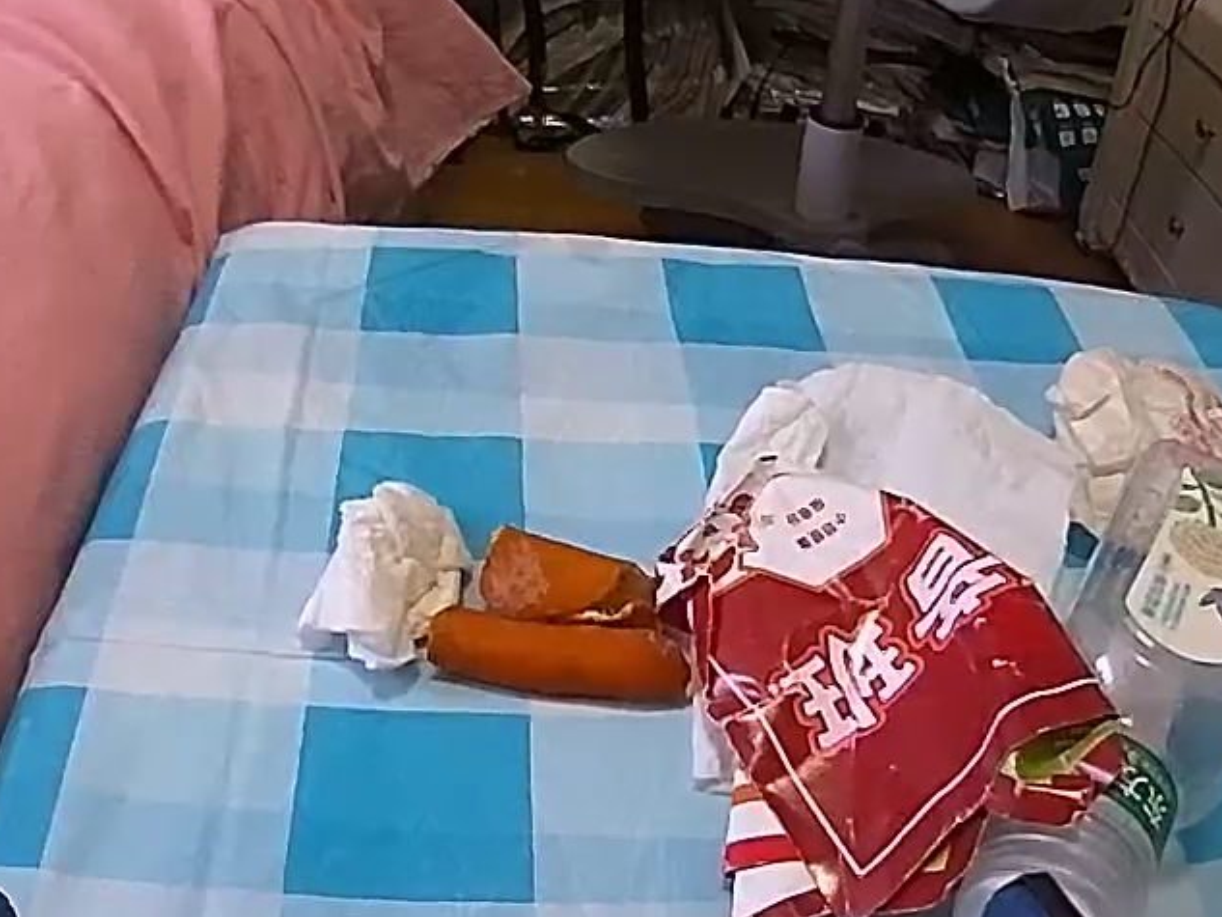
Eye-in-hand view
Question: Coming at the plastic bottle at (x=1180, y=603) from the side opposite the red wrapper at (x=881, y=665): is that the left or right in the camera image?
Answer: right

Question: Which direction, left or right, in the image should the red wrapper be carried to place it onto the plastic bottle at (x=1180, y=603)?
Answer: right

